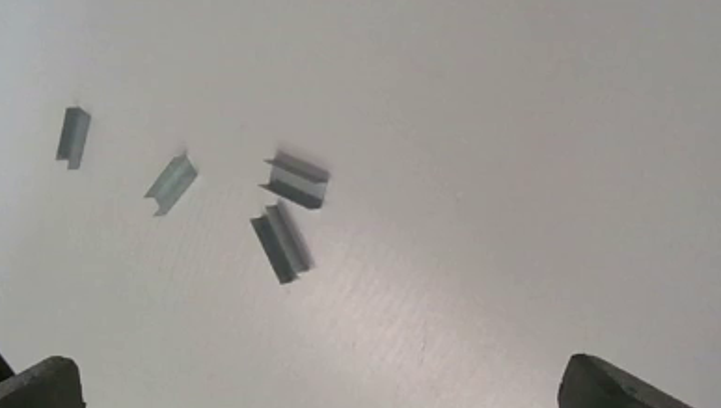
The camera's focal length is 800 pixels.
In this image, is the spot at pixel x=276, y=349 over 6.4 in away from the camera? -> Yes
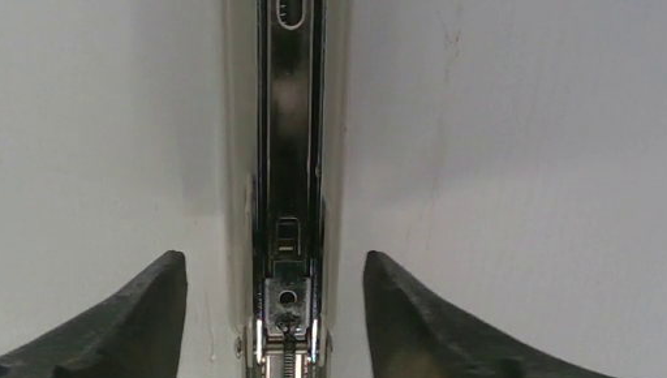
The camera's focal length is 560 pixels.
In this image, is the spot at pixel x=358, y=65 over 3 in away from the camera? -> Yes
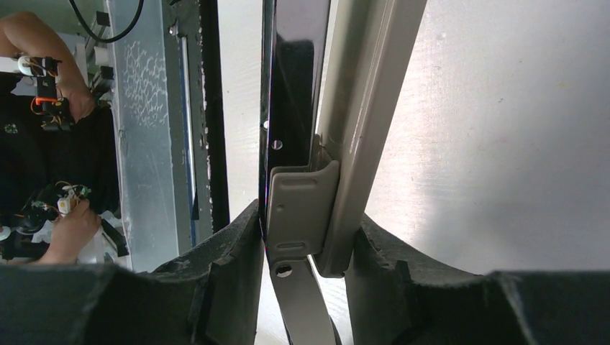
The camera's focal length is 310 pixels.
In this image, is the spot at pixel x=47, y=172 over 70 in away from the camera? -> No
